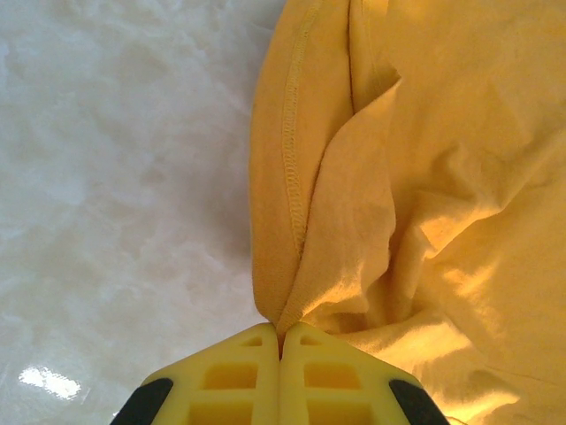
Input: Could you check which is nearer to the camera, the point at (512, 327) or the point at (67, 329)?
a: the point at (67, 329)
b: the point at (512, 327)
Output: a
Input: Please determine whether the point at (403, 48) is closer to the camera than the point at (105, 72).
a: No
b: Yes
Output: a
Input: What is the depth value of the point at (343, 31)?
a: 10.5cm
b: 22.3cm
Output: b
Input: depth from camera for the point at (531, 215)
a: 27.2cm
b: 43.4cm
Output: a
